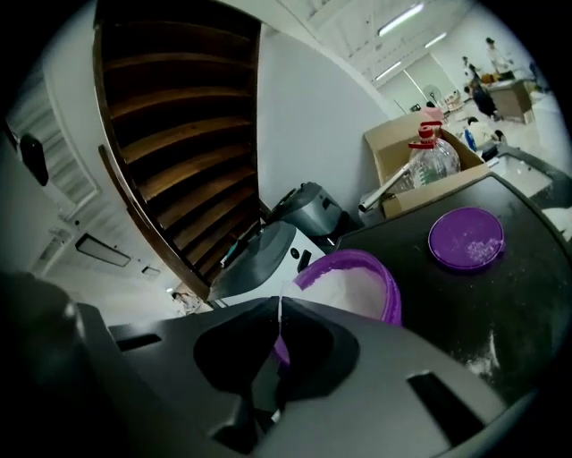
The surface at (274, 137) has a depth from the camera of 1202 mm.
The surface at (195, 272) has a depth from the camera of 1294 mm.
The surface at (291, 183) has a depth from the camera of 1497 mm.
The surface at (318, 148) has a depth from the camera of 1122 mm.
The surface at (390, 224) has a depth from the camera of 364 mm.
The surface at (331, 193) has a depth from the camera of 1352 mm.
